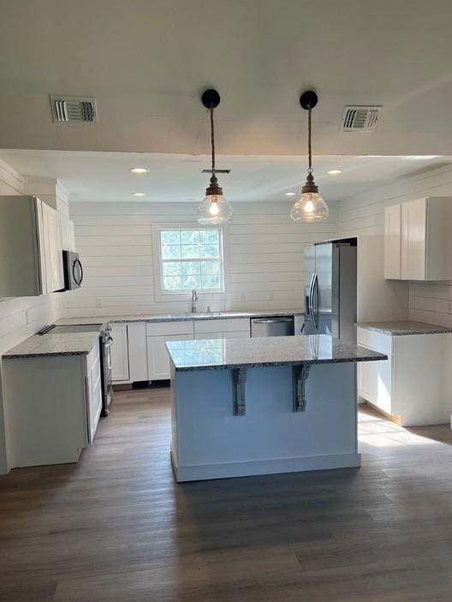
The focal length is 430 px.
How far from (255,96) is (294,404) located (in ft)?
7.13

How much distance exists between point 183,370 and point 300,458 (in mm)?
1276

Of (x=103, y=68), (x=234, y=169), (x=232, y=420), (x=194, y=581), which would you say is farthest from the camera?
(x=234, y=169)

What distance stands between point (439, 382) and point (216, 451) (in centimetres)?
235

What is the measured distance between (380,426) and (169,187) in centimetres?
338

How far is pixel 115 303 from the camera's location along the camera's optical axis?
6011 mm

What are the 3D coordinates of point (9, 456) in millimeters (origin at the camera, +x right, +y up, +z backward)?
(-1687, -1216, -3308)

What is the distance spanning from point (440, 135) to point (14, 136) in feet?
10.3

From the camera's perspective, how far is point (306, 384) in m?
3.21

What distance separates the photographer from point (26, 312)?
4.02 m

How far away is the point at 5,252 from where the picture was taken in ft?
10.6

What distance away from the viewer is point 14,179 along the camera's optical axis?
4015mm

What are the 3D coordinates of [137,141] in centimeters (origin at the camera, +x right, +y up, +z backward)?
(-63, 113, -308)

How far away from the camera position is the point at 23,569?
2.19 metres

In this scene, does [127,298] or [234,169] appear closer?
[234,169]

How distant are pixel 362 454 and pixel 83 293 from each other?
414 centimetres

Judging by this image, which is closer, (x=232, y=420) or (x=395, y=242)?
(x=232, y=420)

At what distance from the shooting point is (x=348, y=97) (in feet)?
9.71

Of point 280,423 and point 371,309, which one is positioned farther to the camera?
point 371,309

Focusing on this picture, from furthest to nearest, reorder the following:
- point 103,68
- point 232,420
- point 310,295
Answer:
point 310,295 → point 232,420 → point 103,68

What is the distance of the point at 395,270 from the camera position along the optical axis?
4469 millimetres

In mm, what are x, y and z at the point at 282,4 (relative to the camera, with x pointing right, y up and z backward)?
(305, 1588, -2345)

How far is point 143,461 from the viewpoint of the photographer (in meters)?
3.42
